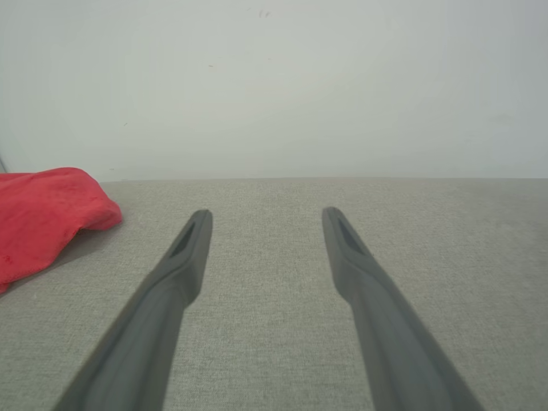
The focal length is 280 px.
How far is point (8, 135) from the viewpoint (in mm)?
652

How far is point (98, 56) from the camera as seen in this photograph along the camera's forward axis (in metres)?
0.557

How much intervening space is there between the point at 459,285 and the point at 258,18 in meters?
0.548

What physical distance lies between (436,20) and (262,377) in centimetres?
66.3

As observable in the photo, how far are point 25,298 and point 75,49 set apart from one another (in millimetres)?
534

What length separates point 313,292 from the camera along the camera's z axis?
9.89 inches

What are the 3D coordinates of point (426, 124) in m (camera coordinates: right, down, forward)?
(0.350, -0.187, 0.619)

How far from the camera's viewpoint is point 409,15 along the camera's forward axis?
1.671 ft

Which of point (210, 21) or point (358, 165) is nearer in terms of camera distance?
point (210, 21)

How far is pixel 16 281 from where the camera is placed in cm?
27.1

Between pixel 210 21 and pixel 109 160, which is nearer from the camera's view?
pixel 210 21

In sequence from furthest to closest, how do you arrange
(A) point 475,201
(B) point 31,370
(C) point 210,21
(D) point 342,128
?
(D) point 342,128 → (C) point 210,21 → (A) point 475,201 → (B) point 31,370

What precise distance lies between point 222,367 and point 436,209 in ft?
1.064

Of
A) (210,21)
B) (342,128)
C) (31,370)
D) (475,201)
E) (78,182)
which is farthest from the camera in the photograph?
(342,128)

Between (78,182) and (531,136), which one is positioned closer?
(78,182)

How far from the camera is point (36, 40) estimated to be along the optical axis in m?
0.542

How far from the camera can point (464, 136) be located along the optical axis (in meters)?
0.632

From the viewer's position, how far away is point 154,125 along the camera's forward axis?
63.2 cm

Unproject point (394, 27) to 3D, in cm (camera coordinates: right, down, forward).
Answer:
(23.6, -35.2, 52.1)

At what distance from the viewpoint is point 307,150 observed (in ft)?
2.152

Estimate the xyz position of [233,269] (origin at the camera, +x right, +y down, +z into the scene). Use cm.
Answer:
(-3.9, 6.3, 27.7)

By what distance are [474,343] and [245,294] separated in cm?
18.7

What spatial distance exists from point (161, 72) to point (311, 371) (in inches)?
23.83
